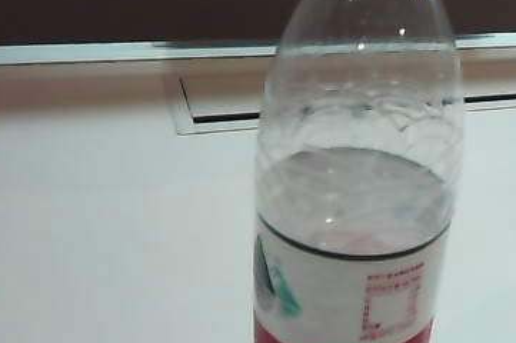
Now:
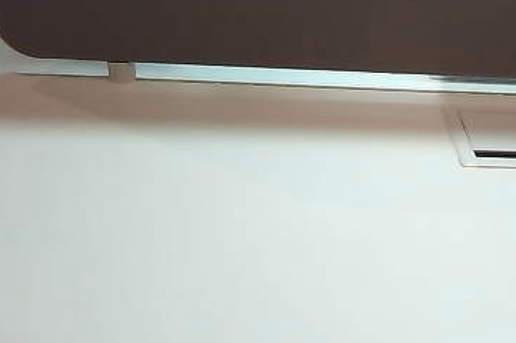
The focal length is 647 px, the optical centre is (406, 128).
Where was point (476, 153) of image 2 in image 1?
[194, 120]
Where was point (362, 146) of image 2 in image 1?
[61, 125]
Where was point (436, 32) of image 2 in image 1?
out of view
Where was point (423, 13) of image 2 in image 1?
out of view
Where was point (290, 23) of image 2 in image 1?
out of view
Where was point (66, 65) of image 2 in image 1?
out of view
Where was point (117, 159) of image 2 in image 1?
out of view
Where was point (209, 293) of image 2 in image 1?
out of view
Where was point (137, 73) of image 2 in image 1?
out of view
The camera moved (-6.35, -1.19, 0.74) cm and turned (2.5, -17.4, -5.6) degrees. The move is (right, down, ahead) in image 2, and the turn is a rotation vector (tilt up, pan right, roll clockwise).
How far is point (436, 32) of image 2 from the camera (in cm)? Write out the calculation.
Match in image 1: out of view, so can't triangulate
Depth by eye ≈ 61.0 cm
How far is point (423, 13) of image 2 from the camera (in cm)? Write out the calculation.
Match in image 1: out of view, so can't triangulate
Depth by eye ≈ 60.0 cm
